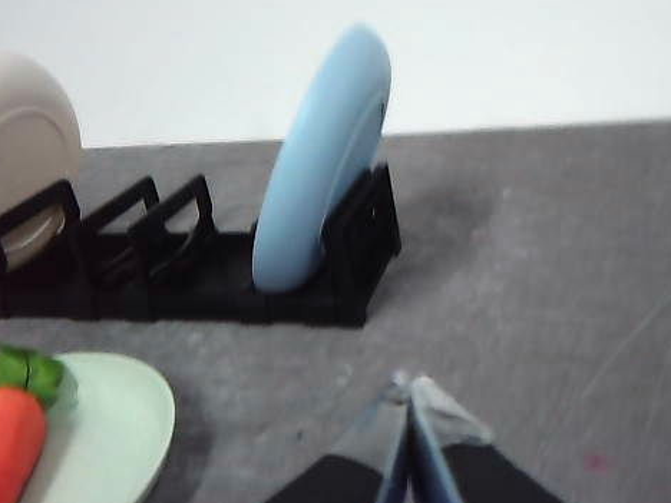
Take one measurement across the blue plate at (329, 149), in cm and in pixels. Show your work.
True size ≈ 17.5 cm
Edge pixels: (263, 290), (379, 40)
Apparent size = sqrt((379 - 263)^2 + (290 - 40)^2) = 276 px
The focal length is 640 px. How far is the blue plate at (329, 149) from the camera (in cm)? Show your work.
Distance from the camera = focal length * true size / apparent size = 640 * 17.5 / 276 = 40.6 cm
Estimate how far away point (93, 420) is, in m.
0.40
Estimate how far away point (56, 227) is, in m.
0.57
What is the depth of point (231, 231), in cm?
61.5
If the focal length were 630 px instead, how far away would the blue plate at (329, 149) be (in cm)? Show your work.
Distance from the camera = focal length * true size / apparent size = 630 * 17.5 / 276 = 39.9 cm
